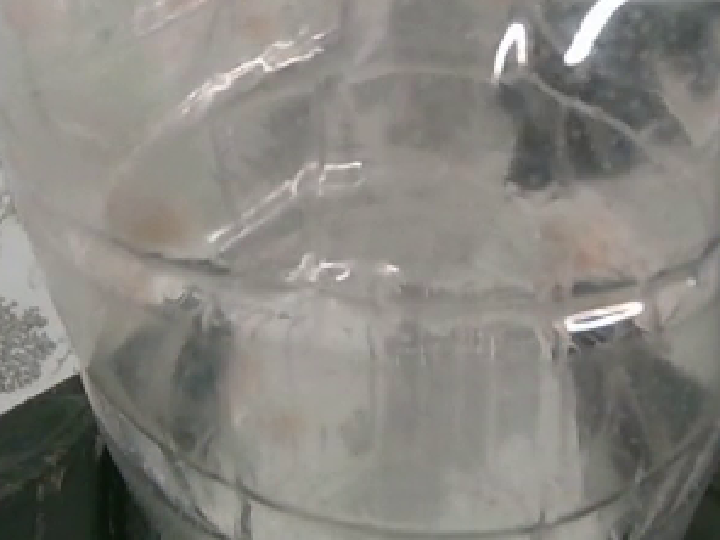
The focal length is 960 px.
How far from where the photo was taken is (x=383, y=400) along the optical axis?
0.071m

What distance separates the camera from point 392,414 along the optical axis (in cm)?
7.0

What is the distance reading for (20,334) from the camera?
18.15 inches

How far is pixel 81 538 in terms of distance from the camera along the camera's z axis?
0.089 m

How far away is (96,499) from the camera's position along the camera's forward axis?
94 mm
